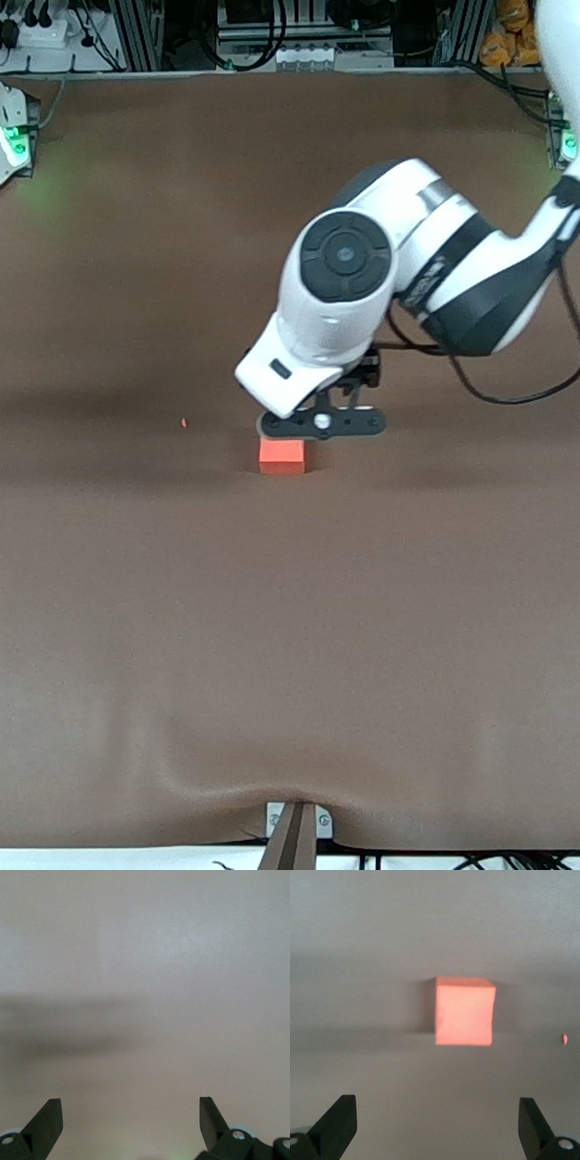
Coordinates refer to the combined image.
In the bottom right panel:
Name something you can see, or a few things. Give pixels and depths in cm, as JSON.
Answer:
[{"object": "block", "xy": [464, 1011], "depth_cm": 27.2}]

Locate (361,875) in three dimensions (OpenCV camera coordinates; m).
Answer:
(-0.077, -0.147, 0.292)

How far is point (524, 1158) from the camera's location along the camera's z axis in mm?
393

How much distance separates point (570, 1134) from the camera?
38.1 centimetres

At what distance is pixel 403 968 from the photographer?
31.9 centimetres

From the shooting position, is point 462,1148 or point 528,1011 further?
point 462,1148

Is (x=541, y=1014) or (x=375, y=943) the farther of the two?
(x=541, y=1014)

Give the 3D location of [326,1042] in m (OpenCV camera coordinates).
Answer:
(-0.131, 0.033, 0.344)

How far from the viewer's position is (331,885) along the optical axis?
0.966ft

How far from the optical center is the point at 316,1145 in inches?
4.60

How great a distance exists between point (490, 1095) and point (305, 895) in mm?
322

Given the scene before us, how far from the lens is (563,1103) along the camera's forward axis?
0.369 metres

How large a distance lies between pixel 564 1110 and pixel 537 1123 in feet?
0.979

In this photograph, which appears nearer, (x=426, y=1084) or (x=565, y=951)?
(x=565, y=951)

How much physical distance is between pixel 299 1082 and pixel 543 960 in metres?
0.335

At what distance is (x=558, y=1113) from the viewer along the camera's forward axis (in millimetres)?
374

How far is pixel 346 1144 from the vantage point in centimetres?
14.4
